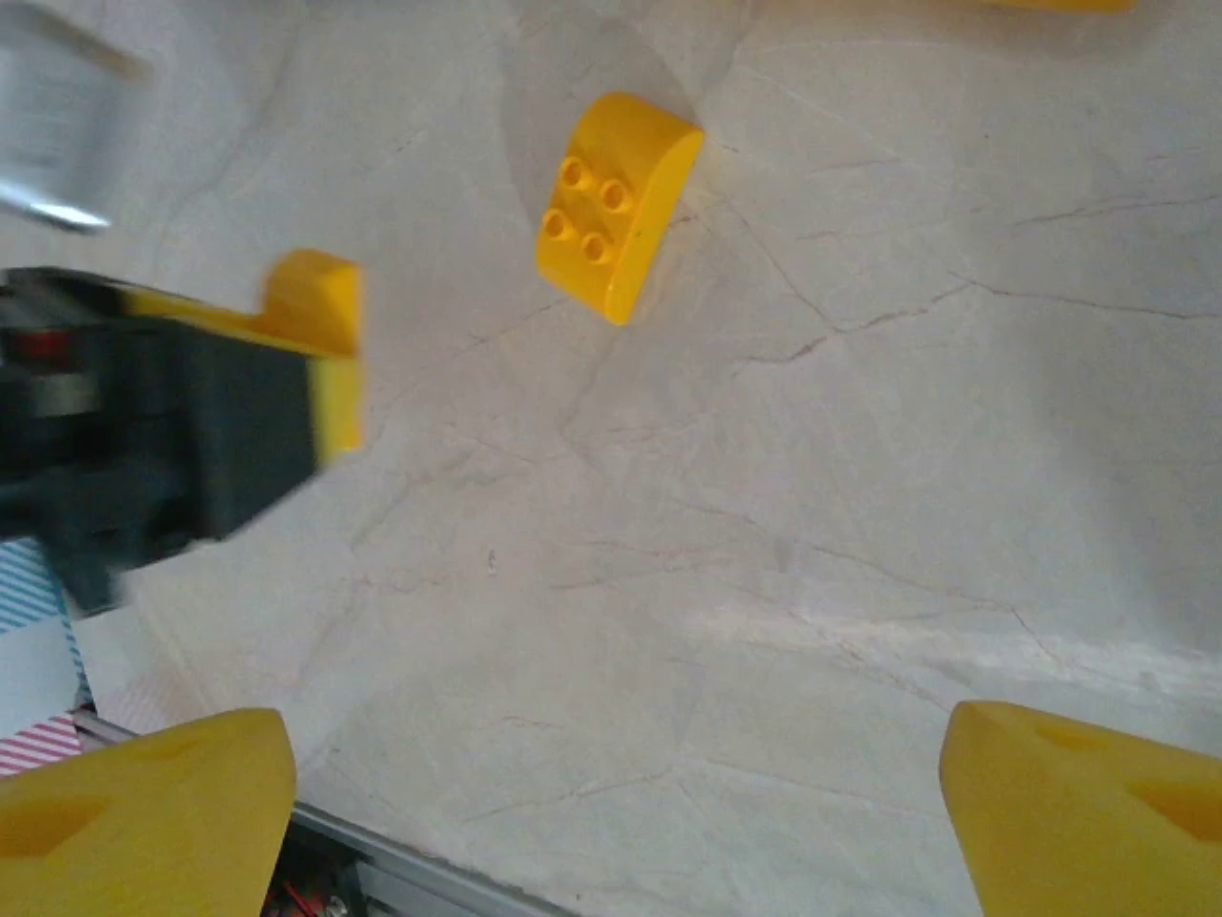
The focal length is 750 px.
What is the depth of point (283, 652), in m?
0.429
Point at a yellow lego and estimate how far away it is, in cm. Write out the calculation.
Pixel: (631, 157)
Edge pixels: (572, 295), (651, 106)
Span in pixels = √((651 − 572)² + (295 − 106)²) = 205 px
Real span ≈ 5.9 cm
Depth = focal length × real span ÷ span in pixels = 750 × 5.9 ÷ 205 = 21.6 cm
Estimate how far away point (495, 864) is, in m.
0.359
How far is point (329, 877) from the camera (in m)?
0.438
